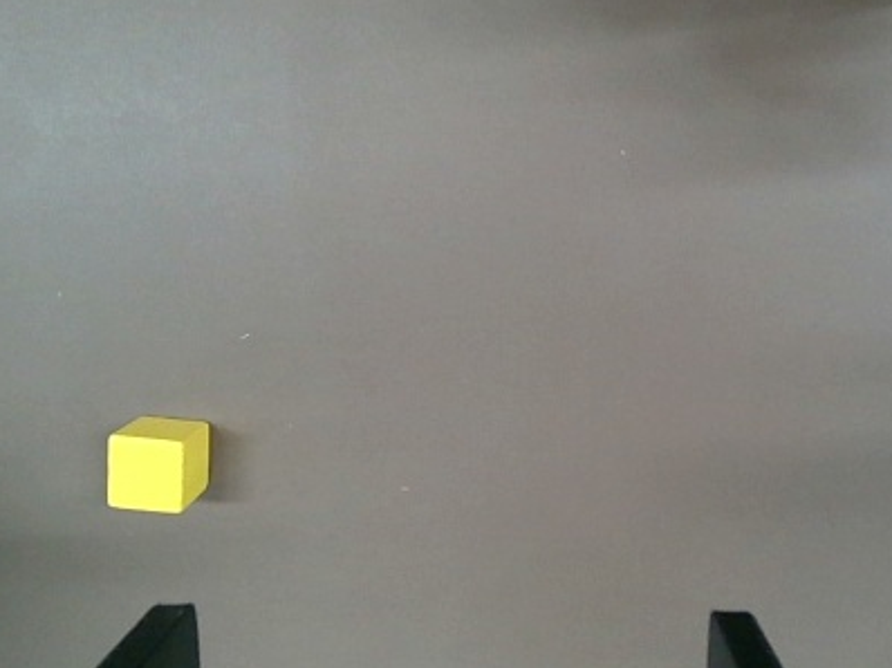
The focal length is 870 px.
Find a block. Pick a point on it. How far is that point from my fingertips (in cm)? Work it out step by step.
Where the fingertips would meet: pixel (461, 633), depth ≈ 16.4 cm
Block: pixel (158, 465), depth ≈ 55.2 cm
Ahead = object depth - fingertip depth = 55.2 - 16.4 = 38.8 cm
Right of the fingertips ≈ -22.0 cm
Down from the fingertips ≈ 3.5 cm
Total distance = sqrt(ahead^2 + right^2 + down^2) = sqrt(38.8^2 + (-22.0)^2 + 3.5^2) = 44.7 cm
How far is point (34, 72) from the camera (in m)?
0.571
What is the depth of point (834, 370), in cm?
59.1
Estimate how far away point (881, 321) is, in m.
0.585
